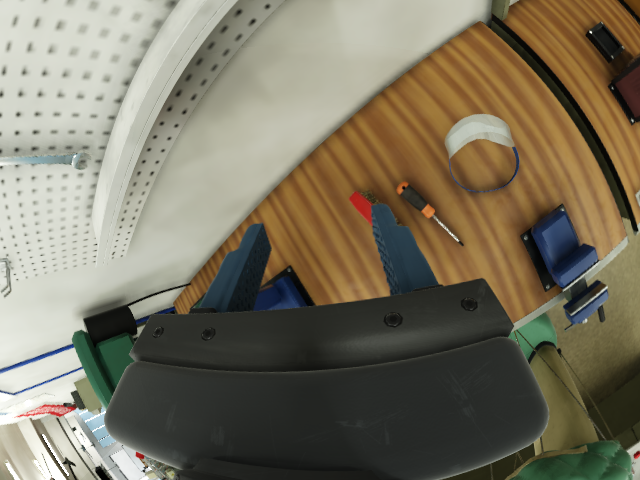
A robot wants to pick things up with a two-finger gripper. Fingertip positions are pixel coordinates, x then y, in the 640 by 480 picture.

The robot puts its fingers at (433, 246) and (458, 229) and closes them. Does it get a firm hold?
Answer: No

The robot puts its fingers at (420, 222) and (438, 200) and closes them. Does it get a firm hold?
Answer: Yes

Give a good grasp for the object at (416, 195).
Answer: [[408, 214], [432, 194]]

